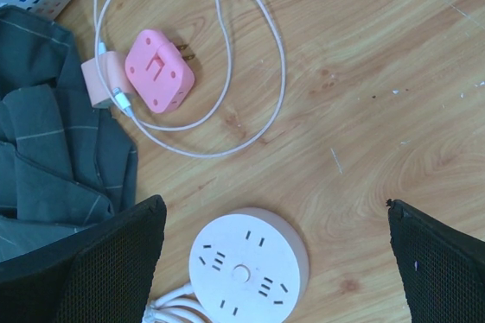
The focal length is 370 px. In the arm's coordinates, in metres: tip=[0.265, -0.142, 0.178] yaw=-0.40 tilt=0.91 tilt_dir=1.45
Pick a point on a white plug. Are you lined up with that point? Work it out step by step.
White plug: pixel (248, 258)
Going straight down, the gripper lands at: (345, 175)
Gap right in the image ≈ -0.074 m
Gap up in the image ≈ -0.069 m
Image right, in the arm's axes = (cos(yaw), sin(yaw)) = (cos(-0.40), sin(-0.40)) = (0.921, -0.389)
Image up, in the arm's axes = (-sin(yaw), cos(yaw)) = (0.389, 0.921)
Move = gap right * image right + gap up * image up = -0.074 * (0.921, -0.389) + (-0.069) * (0.389, 0.921) = (-0.095, -0.035) m
Goal = tip + move = (0.265, -0.142) + (-0.095, -0.035) = (0.170, -0.177) m
Length of the move = sqrt((-0.095)^2 + (-0.035)^2) = 0.101 m
Lined up (within 0.02 m)? 0.101 >= 0.02, so no
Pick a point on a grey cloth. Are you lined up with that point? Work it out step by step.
Grey cloth: pixel (29, 165)
Going straight down, the gripper lands at: (345, 175)
Gap right in the image ≈ -0.250 m
Gap up in the image ≈ 0.004 m
Image right, in the arm's axes = (cos(yaw), sin(yaw)) = (cos(-0.40), sin(-0.40)) = (0.921, -0.389)
Image up, in the arm's axes = (-sin(yaw), cos(yaw)) = (0.389, 0.921)
Move = gap right * image right + gap up * image up = -0.250 * (0.921, -0.389) + 0.004 * (0.389, 0.921) = (-0.229, 0.101) m
Goal = tip + move = (0.265, -0.142) + (-0.229, 0.101) = (0.036, -0.041) m
Length of the move = sqrt((-0.229)^2 + 0.101^2) = 0.250 m
Lined up (within 0.02 m)? 0.250 >= 0.02, so no
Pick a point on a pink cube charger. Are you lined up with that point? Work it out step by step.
Pink cube charger: pixel (159, 72)
Going straight down, the gripper lands at: (345, 175)
Gap right in the image ≈ -0.162 m
Gap up in the image ≈ 0.087 m
Image right, in the arm's axes = (cos(yaw), sin(yaw)) = (cos(-0.40), sin(-0.40)) = (0.921, -0.389)
Image up, in the arm's axes = (-sin(yaw), cos(yaw)) = (0.389, 0.921)
Move = gap right * image right + gap up * image up = -0.162 * (0.921, -0.389) + 0.087 * (0.389, 0.921) = (-0.115, 0.143) m
Goal = tip + move = (0.265, -0.142) + (-0.115, 0.143) = (0.150, 0.001) m
Length of the move = sqrt((-0.115)^2 + 0.143^2) = 0.184 m
Lined up (within 0.02 m)? 0.184 >= 0.02, so no
